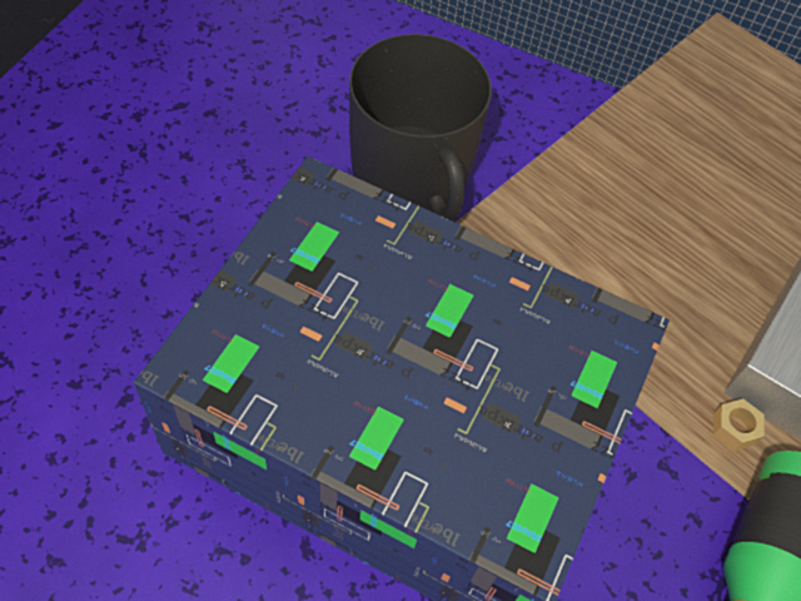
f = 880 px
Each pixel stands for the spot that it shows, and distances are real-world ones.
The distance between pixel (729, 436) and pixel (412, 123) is 0.31 metres.
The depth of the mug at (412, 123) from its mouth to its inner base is 0.08 metres.
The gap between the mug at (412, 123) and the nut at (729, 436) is 0.20 metres.
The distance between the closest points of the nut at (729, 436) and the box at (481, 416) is 0.06 metres.
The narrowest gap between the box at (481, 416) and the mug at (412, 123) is 0.04 metres.
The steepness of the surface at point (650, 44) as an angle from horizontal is 90°.
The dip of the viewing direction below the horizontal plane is 58°.
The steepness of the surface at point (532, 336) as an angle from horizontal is 0°.
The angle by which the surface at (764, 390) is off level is 90°.
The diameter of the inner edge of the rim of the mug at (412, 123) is 0.09 metres.
